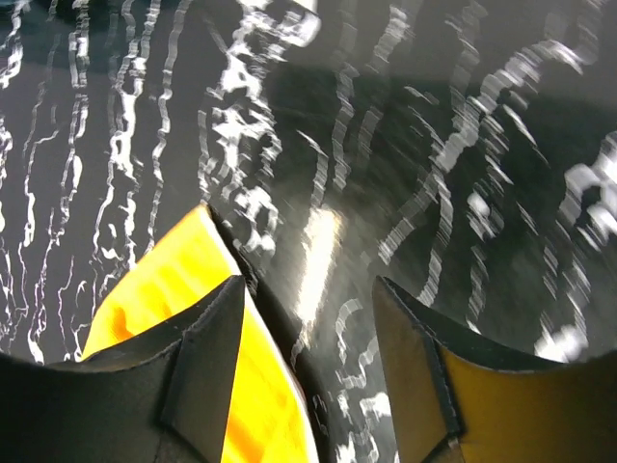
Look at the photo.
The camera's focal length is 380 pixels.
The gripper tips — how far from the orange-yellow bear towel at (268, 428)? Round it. Roughly 0.15 m.
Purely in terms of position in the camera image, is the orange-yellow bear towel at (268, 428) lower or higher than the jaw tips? Lower.
